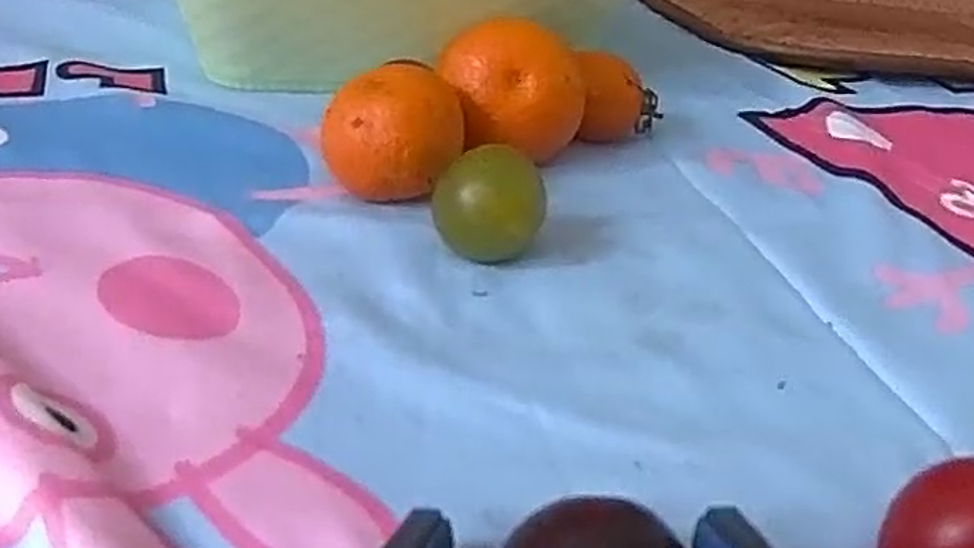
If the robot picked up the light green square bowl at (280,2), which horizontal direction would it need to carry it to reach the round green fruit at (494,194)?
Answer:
Right.
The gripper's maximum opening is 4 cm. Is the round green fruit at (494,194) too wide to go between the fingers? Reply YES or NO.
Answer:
NO.
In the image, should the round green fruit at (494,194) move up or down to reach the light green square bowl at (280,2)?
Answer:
Up.
